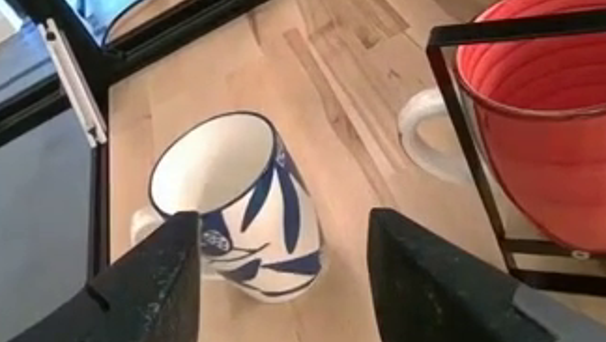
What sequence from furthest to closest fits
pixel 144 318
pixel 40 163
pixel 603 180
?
pixel 40 163 > pixel 603 180 > pixel 144 318

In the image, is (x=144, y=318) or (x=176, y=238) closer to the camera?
(x=144, y=318)

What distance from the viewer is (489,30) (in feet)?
0.725

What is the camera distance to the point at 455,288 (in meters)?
0.078

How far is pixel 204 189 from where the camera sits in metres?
0.377

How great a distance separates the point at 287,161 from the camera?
0.351 meters

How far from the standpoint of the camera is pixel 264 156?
1.199 feet

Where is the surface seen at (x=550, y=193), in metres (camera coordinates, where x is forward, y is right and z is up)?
(0.263, 0.100, -0.009)

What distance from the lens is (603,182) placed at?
0.245 meters

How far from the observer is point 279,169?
0.338m

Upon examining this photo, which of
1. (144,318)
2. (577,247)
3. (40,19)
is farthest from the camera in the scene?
(40,19)

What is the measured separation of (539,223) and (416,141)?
0.223ft

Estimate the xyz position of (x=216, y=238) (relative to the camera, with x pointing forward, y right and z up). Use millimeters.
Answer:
(336, -49, -37)

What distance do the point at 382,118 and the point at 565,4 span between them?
0.716ft

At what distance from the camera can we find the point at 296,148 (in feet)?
1.634

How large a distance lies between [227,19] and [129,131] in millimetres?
180

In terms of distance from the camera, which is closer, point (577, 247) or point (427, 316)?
point (427, 316)

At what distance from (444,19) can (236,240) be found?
0.305 metres

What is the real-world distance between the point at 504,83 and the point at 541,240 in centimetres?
10.5

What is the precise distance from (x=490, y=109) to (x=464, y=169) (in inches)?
2.69

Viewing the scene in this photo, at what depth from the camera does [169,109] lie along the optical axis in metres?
0.615

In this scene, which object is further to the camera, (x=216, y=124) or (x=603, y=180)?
(x=216, y=124)

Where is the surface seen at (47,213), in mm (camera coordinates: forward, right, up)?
(2184, -958, -162)
